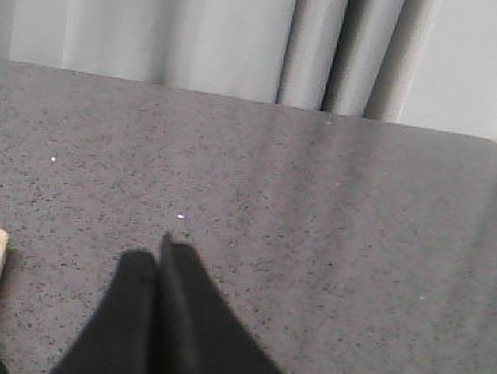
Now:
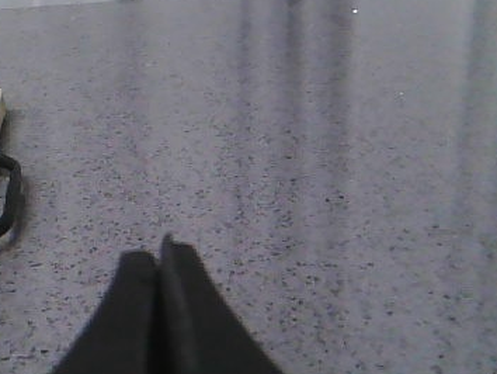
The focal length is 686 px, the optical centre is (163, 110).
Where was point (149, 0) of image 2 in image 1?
[178, 90]
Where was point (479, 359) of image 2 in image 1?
out of view
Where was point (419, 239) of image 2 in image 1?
out of view
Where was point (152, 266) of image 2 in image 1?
on the gripper
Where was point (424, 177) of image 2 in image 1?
out of view
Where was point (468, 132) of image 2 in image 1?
out of view
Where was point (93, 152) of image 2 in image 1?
hidden
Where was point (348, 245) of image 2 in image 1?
out of view
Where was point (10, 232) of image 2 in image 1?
out of view
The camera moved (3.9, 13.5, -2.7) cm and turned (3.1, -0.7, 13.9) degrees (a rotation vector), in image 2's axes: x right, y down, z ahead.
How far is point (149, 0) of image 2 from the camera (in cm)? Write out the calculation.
Match in image 1: (178, 90)
Lens distortion: small
Corrected for the turn = (178, 90) rotated by (-3.1, 0.7, -13.9) degrees = (186, 123)
Shift in y = 123 - 0 = 123 px
Pixels from centre = 123 - 110 = 13 px
Depth = (focal length · move down - pixels from centre · move ahead) / shift = (686 · 13.5 - 13 · (-2.7)) / 123 = (9261 - (-35.1)) / 123 = 9296.1 / 123 = 75.6 cm
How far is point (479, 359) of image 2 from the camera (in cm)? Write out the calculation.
Match in image 1: out of view, so can't triangulate
Depth ≈ 23.0 cm
